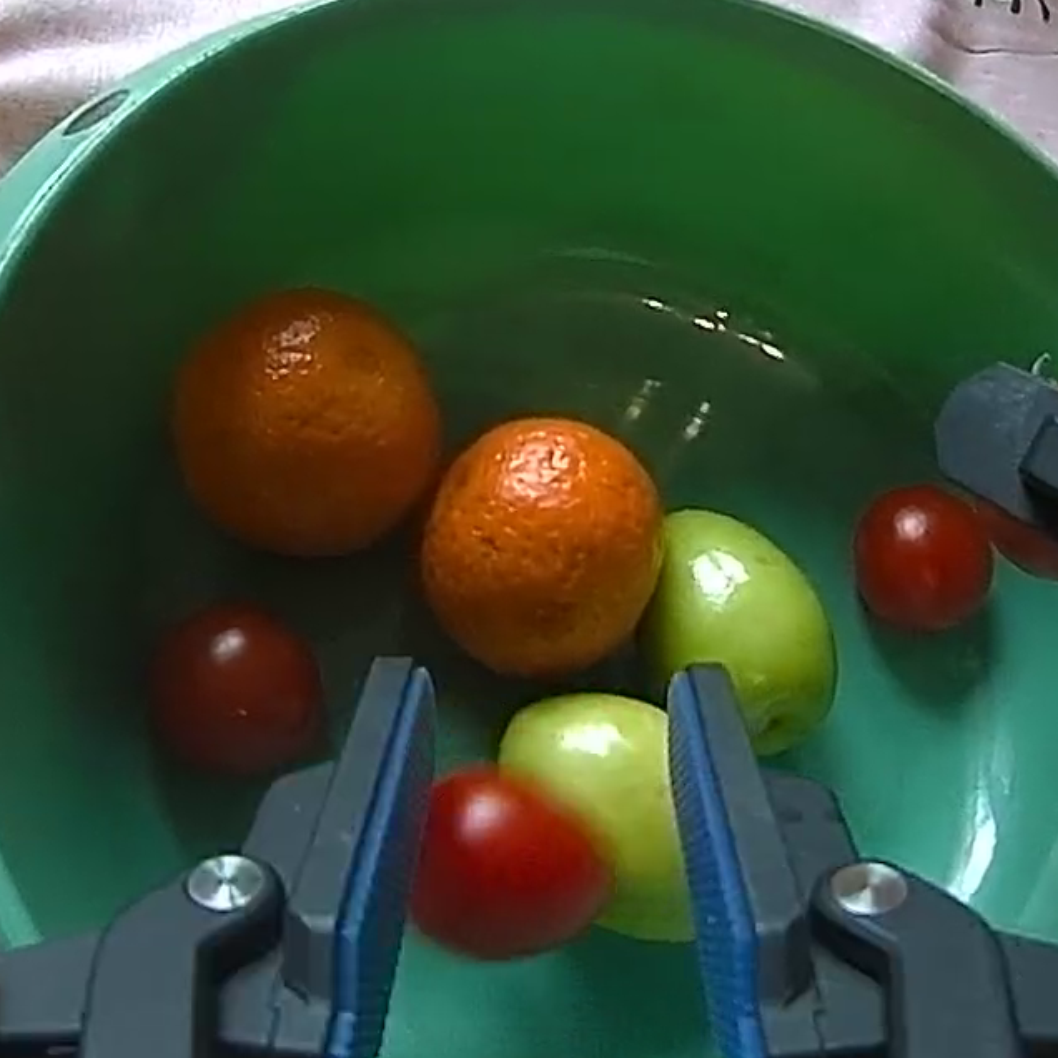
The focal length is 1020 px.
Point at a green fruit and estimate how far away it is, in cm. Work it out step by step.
Pixel: (734, 608)
Edge pixels: (660, 577), (834, 692)
Span in pixels = √((834 − 660)² + (692 − 577)²) = 209 px
Real span ≈ 3.6 cm
Depth = focal length × real span / span in pixels = 1020 × 3.6 / 209 = 17.6 cm
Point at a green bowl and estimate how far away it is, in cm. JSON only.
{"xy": [679, 217], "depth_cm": 20.3}
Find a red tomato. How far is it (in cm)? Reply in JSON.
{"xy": [513, 877], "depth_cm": 11.9}
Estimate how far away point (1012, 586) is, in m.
0.201
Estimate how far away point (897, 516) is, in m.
0.197
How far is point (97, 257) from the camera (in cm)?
13.0
